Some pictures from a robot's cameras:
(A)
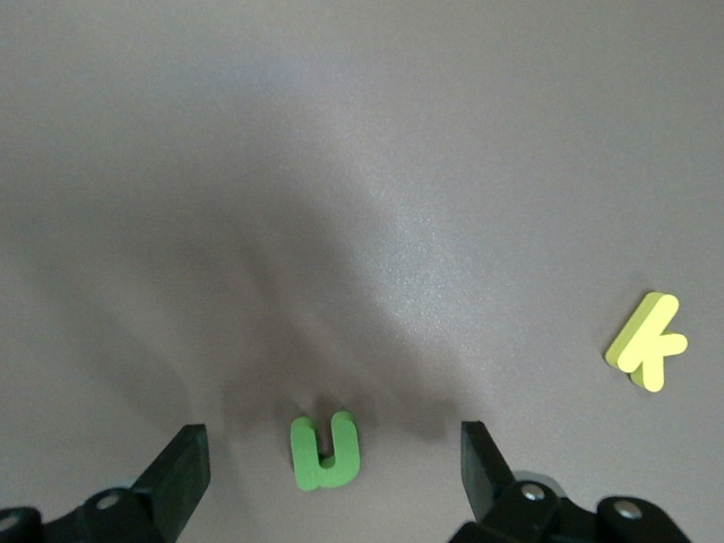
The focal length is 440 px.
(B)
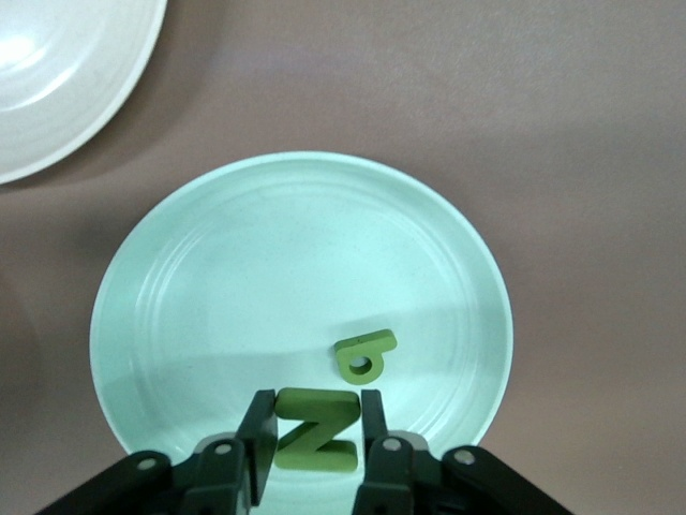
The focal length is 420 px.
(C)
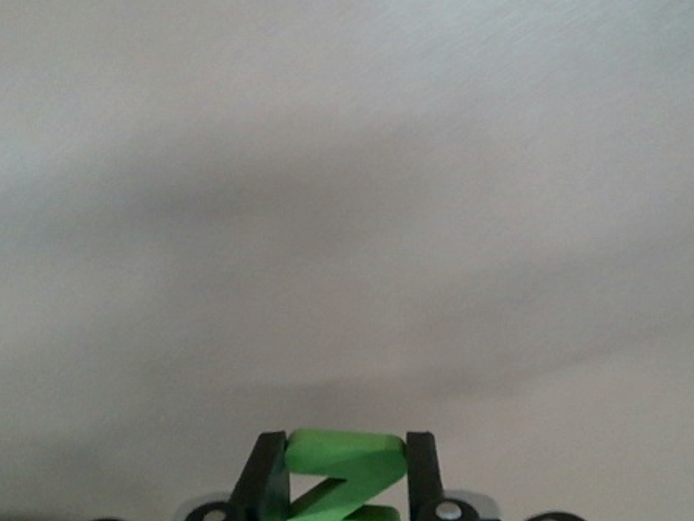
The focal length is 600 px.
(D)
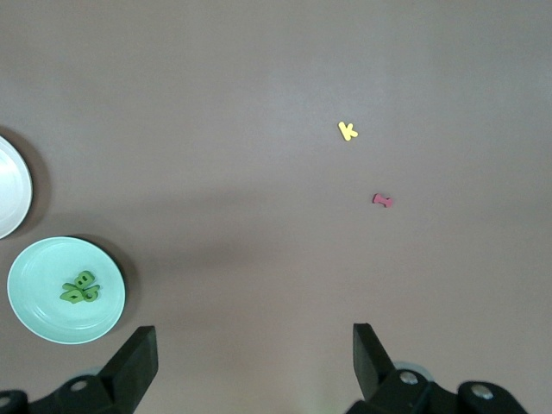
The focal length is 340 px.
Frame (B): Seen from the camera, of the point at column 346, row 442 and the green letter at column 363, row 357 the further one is the green letter at column 363, row 357.
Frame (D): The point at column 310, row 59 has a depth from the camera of 54.7 centimetres.
